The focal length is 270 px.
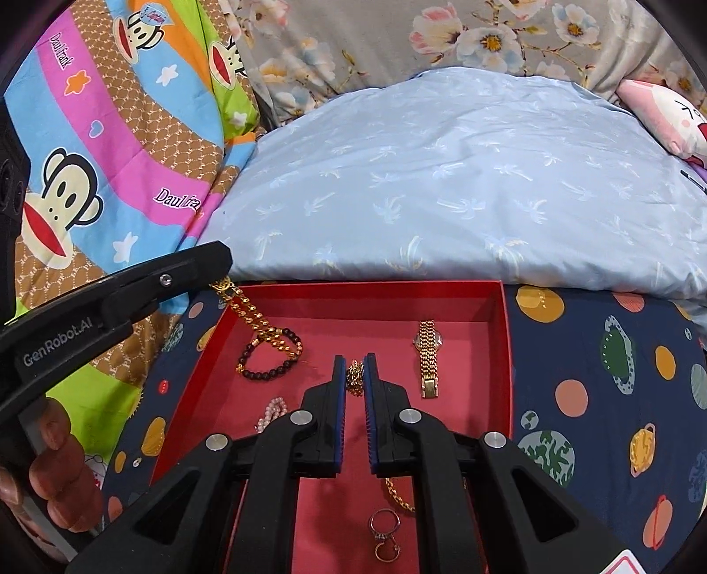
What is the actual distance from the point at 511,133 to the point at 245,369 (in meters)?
0.528

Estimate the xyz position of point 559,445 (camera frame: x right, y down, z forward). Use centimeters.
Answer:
(14.0, 10.1, 12.7)

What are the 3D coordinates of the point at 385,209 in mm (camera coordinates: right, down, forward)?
(33, -96, 288)

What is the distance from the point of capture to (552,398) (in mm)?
151

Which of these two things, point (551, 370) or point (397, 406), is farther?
point (551, 370)

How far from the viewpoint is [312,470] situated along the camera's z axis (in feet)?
0.211

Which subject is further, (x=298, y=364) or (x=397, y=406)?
(x=298, y=364)

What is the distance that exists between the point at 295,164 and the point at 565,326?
48.2cm

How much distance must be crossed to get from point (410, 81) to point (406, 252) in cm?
79.9

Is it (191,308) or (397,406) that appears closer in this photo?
(397,406)

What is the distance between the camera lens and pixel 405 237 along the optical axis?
24.9cm

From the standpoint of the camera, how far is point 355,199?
12.57 inches

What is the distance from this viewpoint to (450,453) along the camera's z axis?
6.1cm

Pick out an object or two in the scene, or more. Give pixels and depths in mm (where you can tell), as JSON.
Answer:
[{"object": "gold chain", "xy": [251, 316]}, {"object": "gold watch", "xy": [428, 358], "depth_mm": 198}, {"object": "dark bead bracelet", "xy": [264, 358]}, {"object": "dark planet sheet", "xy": [597, 375]}, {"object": "colourful cartoon blanket", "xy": [110, 177]}, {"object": "red box", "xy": [504, 318], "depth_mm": 156}]

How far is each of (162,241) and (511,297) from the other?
479mm

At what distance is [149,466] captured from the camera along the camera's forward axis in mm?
197

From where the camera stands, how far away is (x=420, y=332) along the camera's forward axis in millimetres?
216

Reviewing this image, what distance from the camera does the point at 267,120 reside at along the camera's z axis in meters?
0.769
